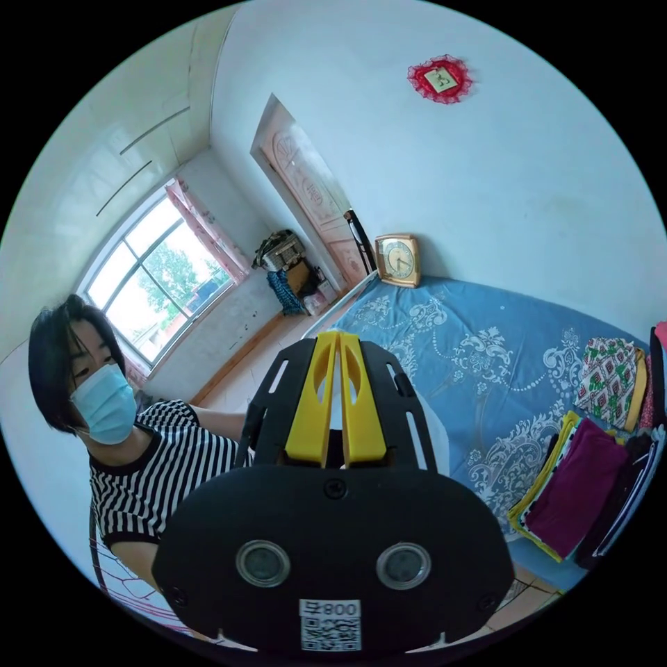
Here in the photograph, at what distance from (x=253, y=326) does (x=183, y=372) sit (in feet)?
5.269

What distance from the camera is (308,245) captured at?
239.0 cm

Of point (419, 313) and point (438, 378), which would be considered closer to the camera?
point (438, 378)

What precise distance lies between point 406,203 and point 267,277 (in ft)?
8.771

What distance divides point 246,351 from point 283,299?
120.9 centimetres

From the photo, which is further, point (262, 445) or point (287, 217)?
point (287, 217)

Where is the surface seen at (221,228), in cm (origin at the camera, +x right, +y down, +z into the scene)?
(-183.0, -175.9, 249.7)

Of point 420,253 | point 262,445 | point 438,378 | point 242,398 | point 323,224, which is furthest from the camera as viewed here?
point 242,398

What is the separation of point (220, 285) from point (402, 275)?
302.4cm

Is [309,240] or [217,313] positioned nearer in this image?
[309,240]

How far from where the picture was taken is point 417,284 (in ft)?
4.050

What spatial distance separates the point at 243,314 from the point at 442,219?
10.511 feet

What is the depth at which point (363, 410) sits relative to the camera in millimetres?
72

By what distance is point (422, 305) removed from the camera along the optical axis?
110.0cm

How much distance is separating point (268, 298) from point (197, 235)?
1.634 metres

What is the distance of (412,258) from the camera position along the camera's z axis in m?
1.152

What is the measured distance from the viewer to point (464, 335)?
81.0 cm

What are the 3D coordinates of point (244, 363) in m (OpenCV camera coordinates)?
(-1.604, 0.427, 3.191)

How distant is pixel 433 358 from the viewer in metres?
0.834

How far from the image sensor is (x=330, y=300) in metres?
2.813

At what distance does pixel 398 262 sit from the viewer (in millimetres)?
1281

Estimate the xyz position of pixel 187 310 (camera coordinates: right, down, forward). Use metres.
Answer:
(-2.647, -0.506, 2.849)

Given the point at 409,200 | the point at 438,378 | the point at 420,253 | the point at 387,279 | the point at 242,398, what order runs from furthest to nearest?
the point at 242,398
the point at 387,279
the point at 420,253
the point at 409,200
the point at 438,378
